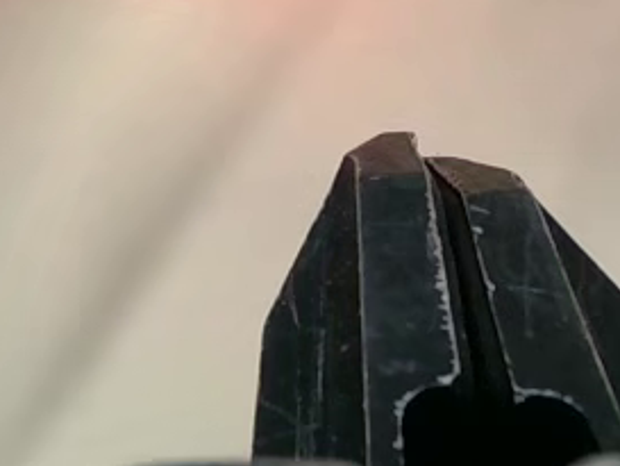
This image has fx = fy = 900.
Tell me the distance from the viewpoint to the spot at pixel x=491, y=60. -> The estimated depth of the spot at pixel x=491, y=60 from the camera is 19.0 centimetres.
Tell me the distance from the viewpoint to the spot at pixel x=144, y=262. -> The estimated depth of the spot at pixel x=144, y=262 from the camera is 19.6 centimetres.
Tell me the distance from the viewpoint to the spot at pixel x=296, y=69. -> The estimated depth of the spot at pixel x=296, y=69 from the camera is 19.3 centimetres.
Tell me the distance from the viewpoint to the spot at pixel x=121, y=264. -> The estimated depth of the spot at pixel x=121, y=264 from the camera is 19.6 centimetres.
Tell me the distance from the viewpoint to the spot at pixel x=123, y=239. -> The estimated depth of the spot at pixel x=123, y=239 from the camera is 19.6 centimetres.
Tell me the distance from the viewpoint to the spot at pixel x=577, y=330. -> The estimated depth of the spot at pixel x=577, y=330 from the camera is 6.7 centimetres.
